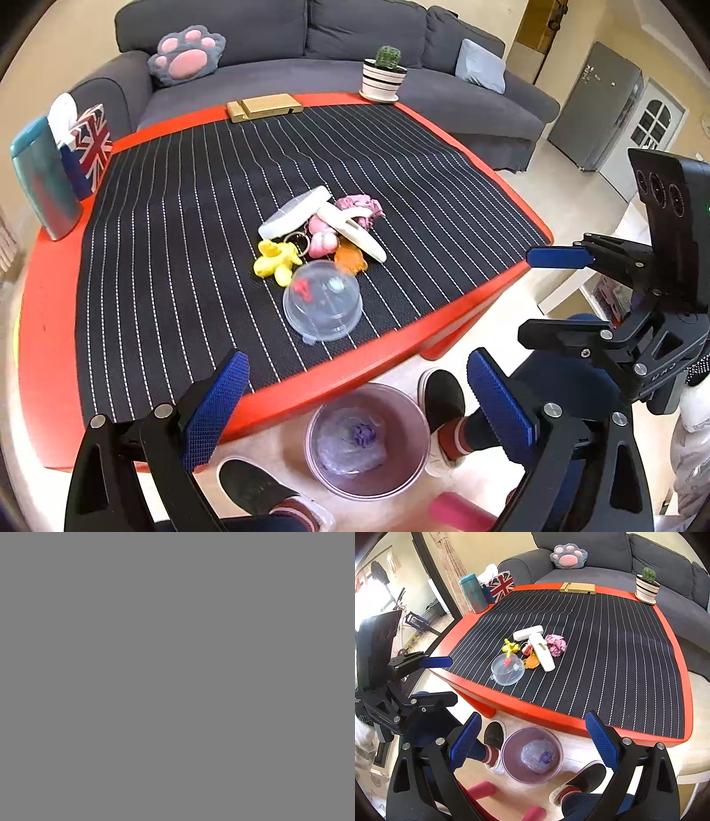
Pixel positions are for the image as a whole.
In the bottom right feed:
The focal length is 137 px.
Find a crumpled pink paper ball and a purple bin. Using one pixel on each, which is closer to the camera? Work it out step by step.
Crumpled pink paper ball: at (556, 644), depth ≈ 22.7 cm
Purple bin: at (532, 756), depth ≈ 53.5 cm
Compare the depths: 22.7 < 53.5
Closer to the camera: crumpled pink paper ball
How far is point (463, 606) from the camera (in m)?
1.303
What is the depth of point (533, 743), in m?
0.561
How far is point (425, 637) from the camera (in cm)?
174.6
